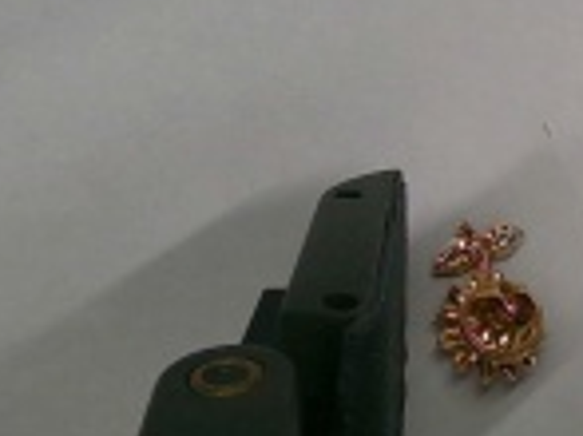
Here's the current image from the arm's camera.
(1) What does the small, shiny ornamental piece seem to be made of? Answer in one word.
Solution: Metal
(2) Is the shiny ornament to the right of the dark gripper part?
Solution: Yes, it lies just to the right of the gripper part.
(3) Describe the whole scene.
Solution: A dark gripper part reaches up from the bottom of the view over a plain, pale grey surface. Beside it on the right lies a small gold-and-pinkish ornament with a round, spiky-edged section and a smaller leaf-like section above. Soft shadows spread across the surface, and the picture is slightly blurry.
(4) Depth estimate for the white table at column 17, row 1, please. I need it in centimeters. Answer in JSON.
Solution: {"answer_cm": 11.2}
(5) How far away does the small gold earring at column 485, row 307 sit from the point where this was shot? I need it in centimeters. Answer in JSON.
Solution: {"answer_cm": 11.2}
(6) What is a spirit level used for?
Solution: A spirit level is used to check whether a surface is perfectly horizontal or vertical.
